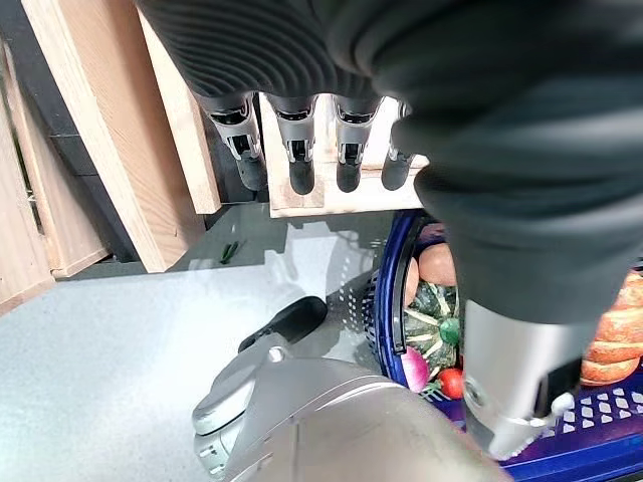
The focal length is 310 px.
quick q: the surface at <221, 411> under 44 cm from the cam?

Yes

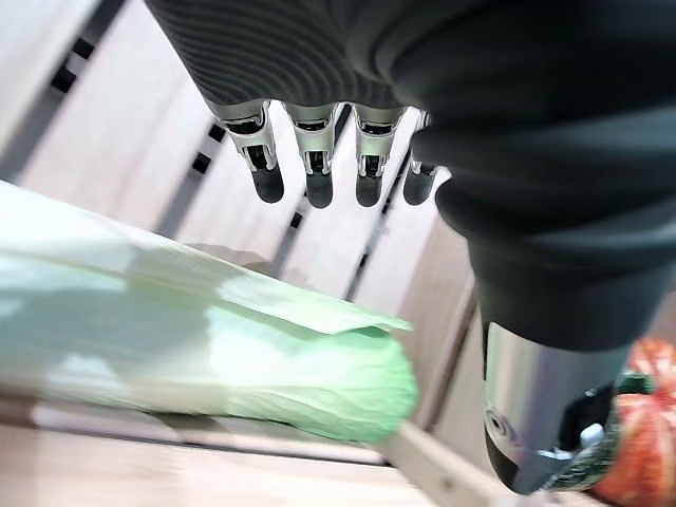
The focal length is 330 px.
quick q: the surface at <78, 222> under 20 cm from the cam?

Yes

